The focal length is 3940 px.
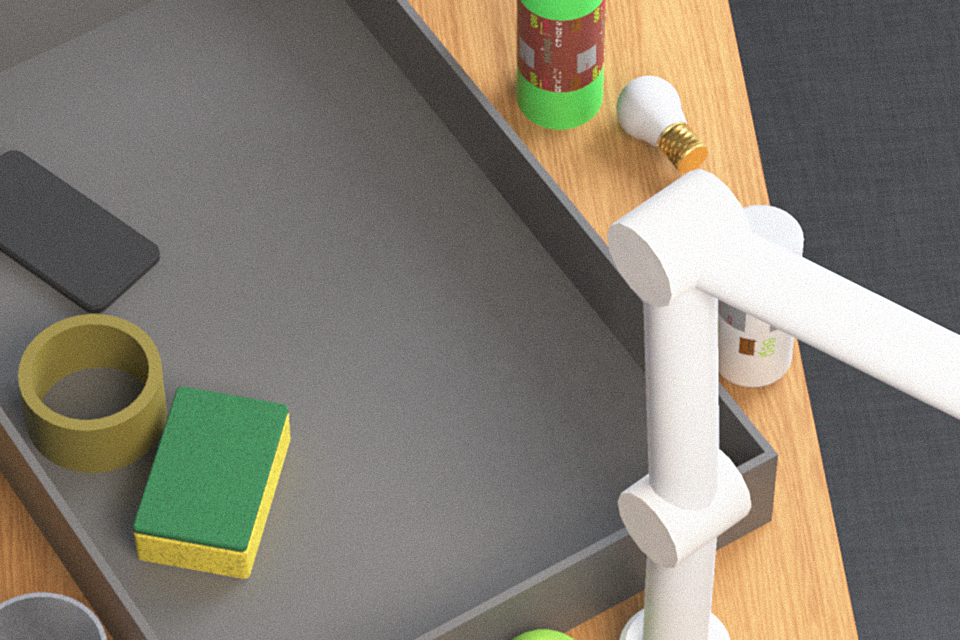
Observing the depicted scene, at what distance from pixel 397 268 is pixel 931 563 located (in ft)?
3.44

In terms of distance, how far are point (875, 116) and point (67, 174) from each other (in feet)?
4.42

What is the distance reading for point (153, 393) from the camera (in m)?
2.52

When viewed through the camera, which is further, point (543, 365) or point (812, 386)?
point (812, 386)

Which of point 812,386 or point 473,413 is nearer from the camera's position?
point 473,413

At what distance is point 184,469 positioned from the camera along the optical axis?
98.52 inches

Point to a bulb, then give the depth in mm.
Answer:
[660, 121], 2676 mm

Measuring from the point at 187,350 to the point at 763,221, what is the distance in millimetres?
396

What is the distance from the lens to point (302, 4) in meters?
2.78

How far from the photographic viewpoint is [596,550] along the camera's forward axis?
2.42m

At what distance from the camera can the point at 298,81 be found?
2.74m

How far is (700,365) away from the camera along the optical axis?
217.7 cm

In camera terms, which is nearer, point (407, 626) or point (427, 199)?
point (407, 626)

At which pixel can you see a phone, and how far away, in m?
(68,236), 2.651 m

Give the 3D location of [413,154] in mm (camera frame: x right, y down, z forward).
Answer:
(-46, -113, 2702)

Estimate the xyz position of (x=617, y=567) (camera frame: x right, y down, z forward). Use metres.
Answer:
(0.086, 0.154, 2.453)

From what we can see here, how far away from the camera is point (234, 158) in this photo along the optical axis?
2701 mm

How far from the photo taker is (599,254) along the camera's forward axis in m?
2.57

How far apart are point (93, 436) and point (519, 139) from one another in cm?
35.0
